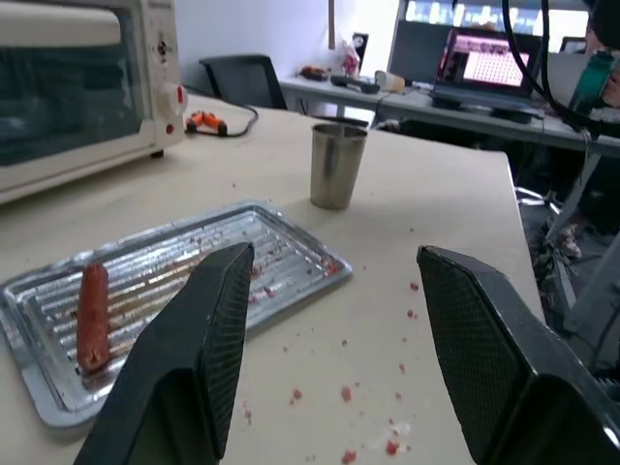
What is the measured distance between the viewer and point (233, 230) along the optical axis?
14.84 inches

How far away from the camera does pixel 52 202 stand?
0.410 meters

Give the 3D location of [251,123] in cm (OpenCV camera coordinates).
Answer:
(-11.5, -22.3, 76.4)

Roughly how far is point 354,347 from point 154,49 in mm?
413

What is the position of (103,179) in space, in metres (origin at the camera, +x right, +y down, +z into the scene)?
(-0.254, -0.068, 0.470)

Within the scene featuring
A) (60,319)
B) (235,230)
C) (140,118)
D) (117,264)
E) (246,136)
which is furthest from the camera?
(246,136)

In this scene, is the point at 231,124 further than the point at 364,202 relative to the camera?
Yes

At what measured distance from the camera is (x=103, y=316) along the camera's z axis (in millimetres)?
249

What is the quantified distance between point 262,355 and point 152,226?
19.7 centimetres

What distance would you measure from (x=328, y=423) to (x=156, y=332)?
0.583ft

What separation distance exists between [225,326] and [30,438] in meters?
0.190

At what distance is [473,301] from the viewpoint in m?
0.074

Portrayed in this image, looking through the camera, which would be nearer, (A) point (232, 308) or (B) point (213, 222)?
(A) point (232, 308)

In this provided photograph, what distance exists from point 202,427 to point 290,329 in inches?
8.30

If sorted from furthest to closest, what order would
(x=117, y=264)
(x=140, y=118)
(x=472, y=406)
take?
(x=140, y=118), (x=117, y=264), (x=472, y=406)

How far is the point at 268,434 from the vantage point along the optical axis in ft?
0.673

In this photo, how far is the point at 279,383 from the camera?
234 mm

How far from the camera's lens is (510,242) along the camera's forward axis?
42.7 cm

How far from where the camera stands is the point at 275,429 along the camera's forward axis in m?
0.208

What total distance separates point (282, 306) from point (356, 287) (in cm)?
7.4

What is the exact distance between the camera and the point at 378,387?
0.238 meters

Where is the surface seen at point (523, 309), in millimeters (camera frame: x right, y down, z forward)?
(39, 14, 69)

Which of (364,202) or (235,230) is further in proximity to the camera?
(364,202)
